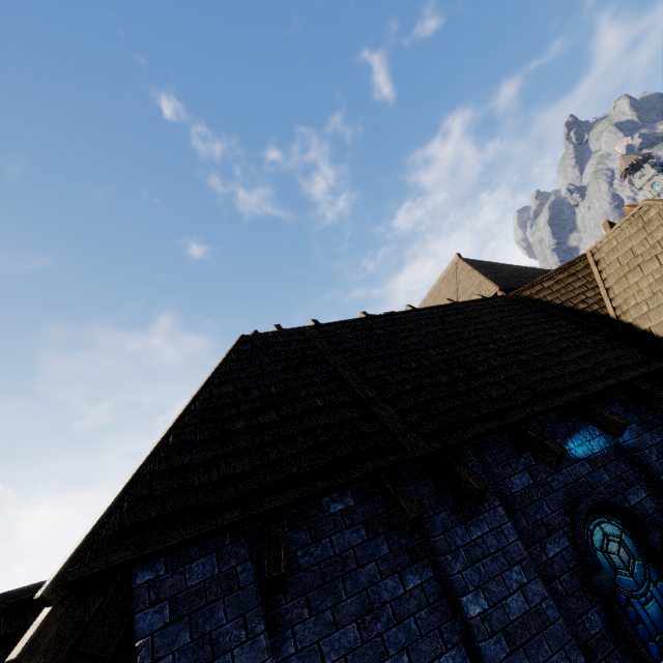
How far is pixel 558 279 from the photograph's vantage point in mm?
8617

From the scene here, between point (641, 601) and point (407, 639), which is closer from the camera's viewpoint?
point (407, 639)

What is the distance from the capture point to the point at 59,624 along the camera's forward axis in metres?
2.39

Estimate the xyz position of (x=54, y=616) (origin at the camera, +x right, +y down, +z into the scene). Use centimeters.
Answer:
(-199, 205, 238)

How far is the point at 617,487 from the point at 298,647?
4840mm

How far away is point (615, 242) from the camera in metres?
7.80

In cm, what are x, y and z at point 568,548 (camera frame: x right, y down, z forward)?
(296, 271, 414)

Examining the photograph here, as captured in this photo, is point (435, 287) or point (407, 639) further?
point (435, 287)

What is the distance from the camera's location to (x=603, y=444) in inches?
204

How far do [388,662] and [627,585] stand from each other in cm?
325

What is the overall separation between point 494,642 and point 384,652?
109 cm

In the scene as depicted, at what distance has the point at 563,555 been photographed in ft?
13.4

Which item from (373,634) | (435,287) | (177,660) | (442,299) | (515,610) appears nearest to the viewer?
(177,660)

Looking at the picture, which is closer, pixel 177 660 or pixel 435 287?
pixel 177 660

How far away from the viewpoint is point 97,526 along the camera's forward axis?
9.43 ft

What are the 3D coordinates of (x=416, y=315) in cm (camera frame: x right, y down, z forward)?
(199, -37, 773)

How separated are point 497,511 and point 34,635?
4366 mm

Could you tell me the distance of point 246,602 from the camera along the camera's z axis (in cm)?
296

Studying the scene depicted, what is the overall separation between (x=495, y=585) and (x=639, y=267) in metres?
7.17

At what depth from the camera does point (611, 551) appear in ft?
14.0

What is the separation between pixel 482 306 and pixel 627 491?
4.62 metres

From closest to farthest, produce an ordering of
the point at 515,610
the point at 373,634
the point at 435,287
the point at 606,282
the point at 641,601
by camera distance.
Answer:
the point at 373,634
the point at 515,610
the point at 641,601
the point at 606,282
the point at 435,287

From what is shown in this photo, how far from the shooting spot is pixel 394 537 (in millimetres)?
3736
